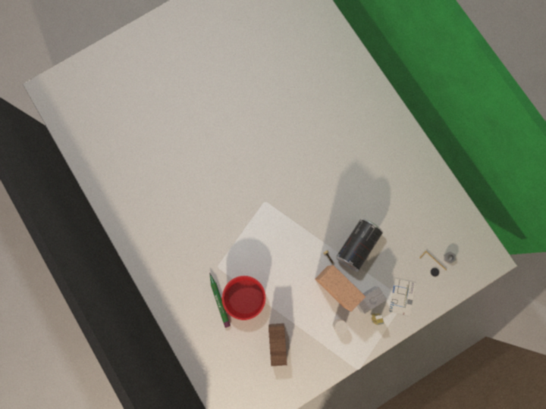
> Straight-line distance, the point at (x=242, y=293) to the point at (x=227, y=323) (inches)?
3
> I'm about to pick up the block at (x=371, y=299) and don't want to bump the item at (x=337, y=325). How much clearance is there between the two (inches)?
2
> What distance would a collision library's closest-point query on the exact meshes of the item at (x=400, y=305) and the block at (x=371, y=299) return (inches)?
1
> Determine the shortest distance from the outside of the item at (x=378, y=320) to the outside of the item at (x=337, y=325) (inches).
3
